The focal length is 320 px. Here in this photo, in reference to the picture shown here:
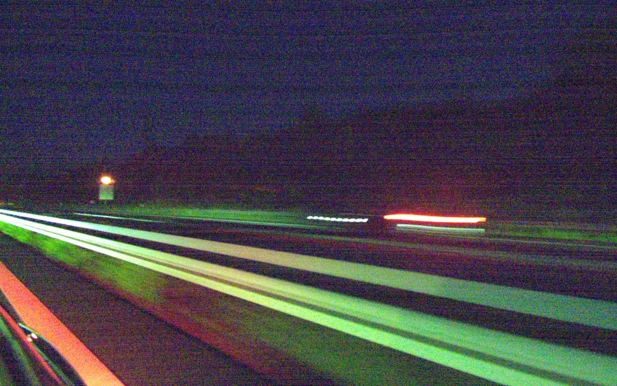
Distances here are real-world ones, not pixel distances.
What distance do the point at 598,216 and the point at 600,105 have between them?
22.2 feet

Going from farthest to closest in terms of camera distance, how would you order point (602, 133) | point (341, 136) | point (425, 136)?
point (341, 136), point (425, 136), point (602, 133)

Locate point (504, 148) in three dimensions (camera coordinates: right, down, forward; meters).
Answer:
(14.41, -3.00, 22.98)

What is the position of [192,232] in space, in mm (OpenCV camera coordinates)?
(-3040, 1073, 8781)

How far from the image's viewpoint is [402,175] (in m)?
27.9

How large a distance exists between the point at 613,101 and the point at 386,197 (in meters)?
15.7

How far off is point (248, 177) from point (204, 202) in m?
9.97

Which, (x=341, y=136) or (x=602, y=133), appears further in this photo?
(x=341, y=136)

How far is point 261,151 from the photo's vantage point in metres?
41.3

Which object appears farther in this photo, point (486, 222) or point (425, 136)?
point (425, 136)

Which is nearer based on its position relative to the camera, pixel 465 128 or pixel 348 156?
pixel 465 128

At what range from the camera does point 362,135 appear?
32798 millimetres

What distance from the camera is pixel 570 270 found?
3.64 metres

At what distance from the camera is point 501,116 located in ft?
79.6

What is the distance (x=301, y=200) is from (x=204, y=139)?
27.0 meters

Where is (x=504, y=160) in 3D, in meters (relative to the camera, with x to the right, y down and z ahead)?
(14.25, -2.15, 22.75)

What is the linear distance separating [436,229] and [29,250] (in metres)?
13.1

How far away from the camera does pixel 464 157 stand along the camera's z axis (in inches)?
933

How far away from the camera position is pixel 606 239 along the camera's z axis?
15.4 m

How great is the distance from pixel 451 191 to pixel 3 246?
25619mm

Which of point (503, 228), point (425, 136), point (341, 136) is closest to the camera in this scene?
point (503, 228)

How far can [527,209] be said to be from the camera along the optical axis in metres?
20.8

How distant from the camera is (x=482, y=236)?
385 inches
